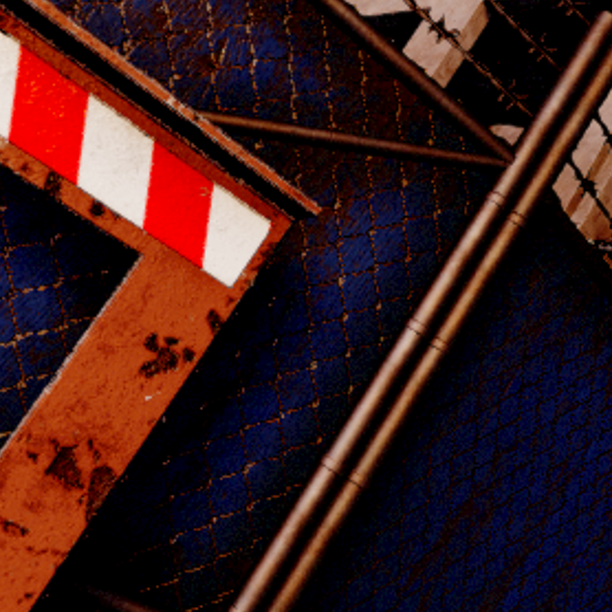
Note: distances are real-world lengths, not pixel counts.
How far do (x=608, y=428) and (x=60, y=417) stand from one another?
5.17 ft

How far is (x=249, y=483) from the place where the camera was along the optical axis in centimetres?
141

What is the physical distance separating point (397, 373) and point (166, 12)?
80 cm

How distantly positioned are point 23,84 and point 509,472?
4.61 ft

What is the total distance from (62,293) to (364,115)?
0.67 m

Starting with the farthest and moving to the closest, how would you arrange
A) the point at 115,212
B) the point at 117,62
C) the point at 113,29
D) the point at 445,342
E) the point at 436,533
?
the point at 436,533 > the point at 445,342 > the point at 113,29 > the point at 115,212 > the point at 117,62

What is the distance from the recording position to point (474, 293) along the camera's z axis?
1.45 m

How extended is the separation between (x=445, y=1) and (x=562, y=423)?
10.2 metres

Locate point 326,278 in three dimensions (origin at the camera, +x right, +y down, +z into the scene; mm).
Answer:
(52, -56, 1455)

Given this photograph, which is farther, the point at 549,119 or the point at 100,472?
the point at 549,119

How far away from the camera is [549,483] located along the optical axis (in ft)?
6.16

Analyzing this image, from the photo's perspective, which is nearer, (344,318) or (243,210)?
(243,210)

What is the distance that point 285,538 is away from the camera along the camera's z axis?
1359mm

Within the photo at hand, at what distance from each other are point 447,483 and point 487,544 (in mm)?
274

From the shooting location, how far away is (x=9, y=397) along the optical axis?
1.32 metres

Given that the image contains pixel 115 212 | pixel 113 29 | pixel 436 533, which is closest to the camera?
pixel 115 212

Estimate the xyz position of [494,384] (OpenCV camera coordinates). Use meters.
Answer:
(0.46, 0.19, 1.66)

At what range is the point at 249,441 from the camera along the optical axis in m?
1.43

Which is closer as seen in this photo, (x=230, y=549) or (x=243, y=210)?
(x=243, y=210)

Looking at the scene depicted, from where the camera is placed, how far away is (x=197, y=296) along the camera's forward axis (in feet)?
3.37

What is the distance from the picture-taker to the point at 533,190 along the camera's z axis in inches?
58.1

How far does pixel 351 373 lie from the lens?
4.86 feet

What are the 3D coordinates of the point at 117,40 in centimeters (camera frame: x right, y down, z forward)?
(-33, -48, 132)
